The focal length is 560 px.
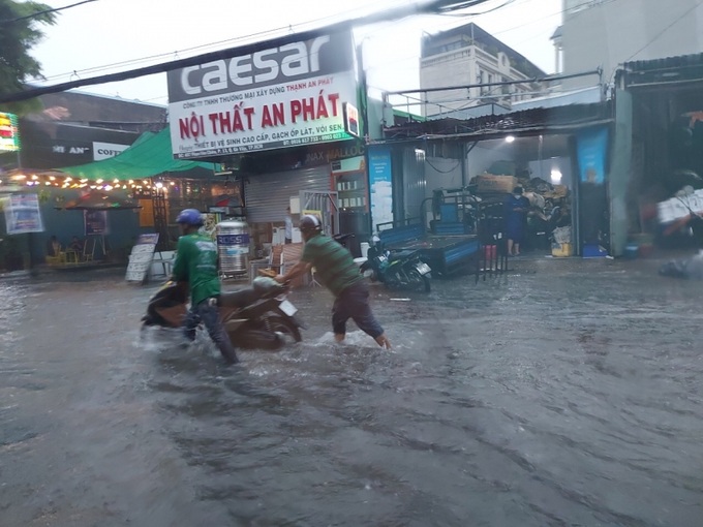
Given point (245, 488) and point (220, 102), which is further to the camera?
point (220, 102)

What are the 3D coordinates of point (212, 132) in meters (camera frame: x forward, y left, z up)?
(15.82, 3.93, 3.69)

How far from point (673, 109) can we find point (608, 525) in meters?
16.0

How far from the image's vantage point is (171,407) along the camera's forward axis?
15.7 ft

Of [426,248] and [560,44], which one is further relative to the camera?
[560,44]

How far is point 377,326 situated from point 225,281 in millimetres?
8480

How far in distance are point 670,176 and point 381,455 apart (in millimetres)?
14466

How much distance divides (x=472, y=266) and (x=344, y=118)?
468 centimetres

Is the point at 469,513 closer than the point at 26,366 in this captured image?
Yes

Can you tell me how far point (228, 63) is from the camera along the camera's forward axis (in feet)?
50.5

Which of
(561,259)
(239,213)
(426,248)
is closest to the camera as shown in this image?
(426,248)

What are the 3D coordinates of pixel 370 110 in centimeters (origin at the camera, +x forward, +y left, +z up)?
(1514, -52, 415)

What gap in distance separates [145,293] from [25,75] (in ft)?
21.0

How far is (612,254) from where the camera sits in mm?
14391

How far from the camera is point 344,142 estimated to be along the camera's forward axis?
15.2 m

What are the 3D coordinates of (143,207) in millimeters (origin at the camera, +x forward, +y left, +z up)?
(23609, 8781, 2375)

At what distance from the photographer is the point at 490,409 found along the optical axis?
4.45 meters

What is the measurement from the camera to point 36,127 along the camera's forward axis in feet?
72.9

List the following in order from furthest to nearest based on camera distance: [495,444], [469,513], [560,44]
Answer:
[560,44] > [495,444] > [469,513]

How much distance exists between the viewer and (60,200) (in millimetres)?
22438

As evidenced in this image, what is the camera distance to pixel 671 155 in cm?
1547

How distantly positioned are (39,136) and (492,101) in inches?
705

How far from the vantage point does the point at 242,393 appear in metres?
5.05
